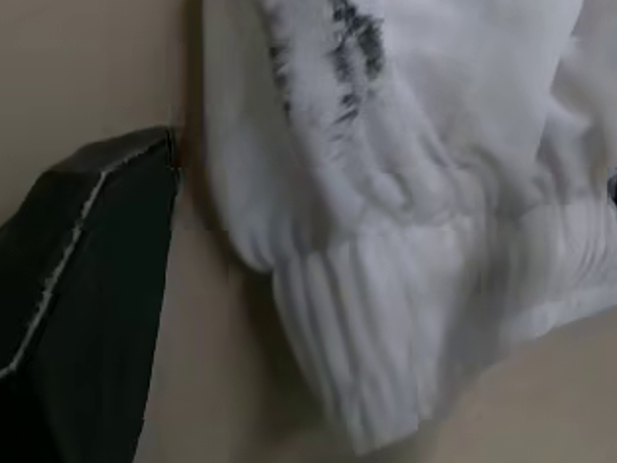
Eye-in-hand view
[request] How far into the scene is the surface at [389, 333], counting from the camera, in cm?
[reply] Estimated at 9.3 centimetres.
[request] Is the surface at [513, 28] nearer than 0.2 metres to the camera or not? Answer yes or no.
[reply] Yes
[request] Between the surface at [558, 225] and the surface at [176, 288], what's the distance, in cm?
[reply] They're about 5.1 centimetres apart.
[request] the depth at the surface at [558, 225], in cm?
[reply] Approximately 10.4 centimetres.
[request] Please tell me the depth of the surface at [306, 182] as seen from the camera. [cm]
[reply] Around 8.7 centimetres.
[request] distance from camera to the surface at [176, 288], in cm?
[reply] Roughly 10.2 centimetres from the viewpoint.
